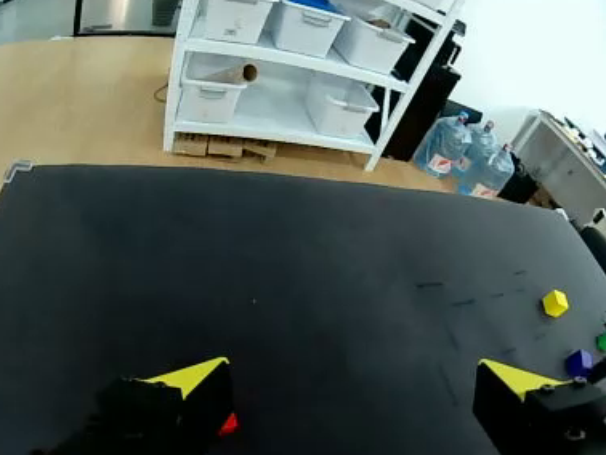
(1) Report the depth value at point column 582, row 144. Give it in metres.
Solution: 2.03 metres
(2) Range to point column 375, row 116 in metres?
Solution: 1.83 metres
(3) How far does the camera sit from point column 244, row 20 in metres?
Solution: 1.14 metres
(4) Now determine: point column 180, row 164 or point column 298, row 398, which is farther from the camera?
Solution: point column 180, row 164
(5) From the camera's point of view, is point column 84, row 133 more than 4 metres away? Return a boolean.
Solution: false
